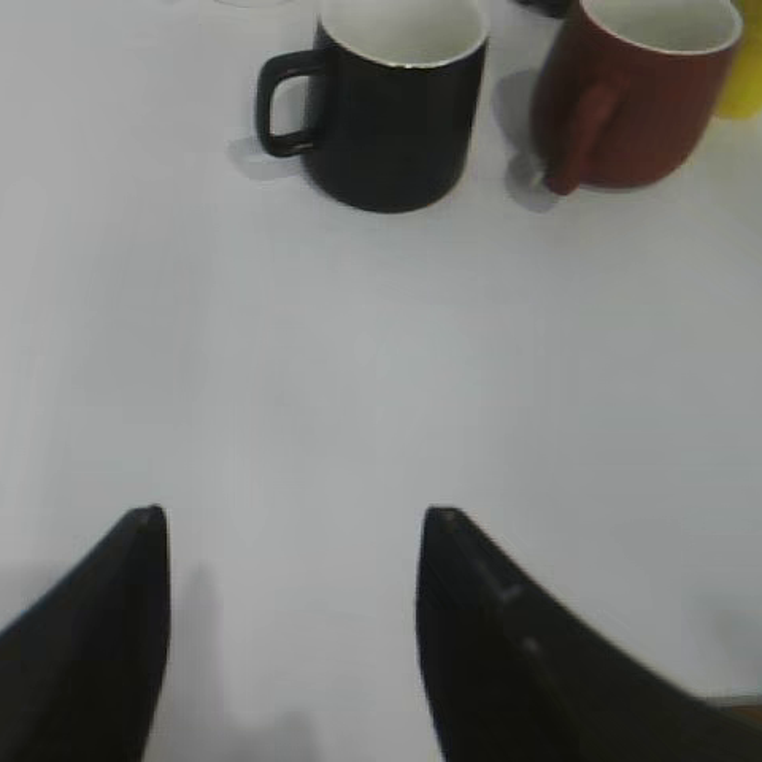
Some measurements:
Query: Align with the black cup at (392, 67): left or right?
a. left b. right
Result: b
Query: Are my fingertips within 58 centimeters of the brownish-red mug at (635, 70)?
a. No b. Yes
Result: b
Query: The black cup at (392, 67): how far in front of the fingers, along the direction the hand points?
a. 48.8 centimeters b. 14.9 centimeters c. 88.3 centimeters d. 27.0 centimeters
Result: d
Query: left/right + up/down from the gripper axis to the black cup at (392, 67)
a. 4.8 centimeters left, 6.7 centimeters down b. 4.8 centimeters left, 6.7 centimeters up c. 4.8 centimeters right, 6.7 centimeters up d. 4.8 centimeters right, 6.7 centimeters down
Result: c
